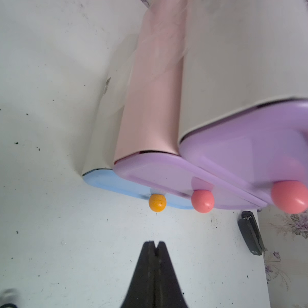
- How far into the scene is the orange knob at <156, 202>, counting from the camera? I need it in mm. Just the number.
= 227
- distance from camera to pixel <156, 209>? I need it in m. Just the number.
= 0.229
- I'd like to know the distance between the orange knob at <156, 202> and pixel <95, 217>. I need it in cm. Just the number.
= 7.9
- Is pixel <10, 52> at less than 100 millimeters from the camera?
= Nope
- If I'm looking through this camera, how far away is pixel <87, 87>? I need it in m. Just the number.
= 0.251
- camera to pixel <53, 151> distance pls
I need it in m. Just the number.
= 0.202
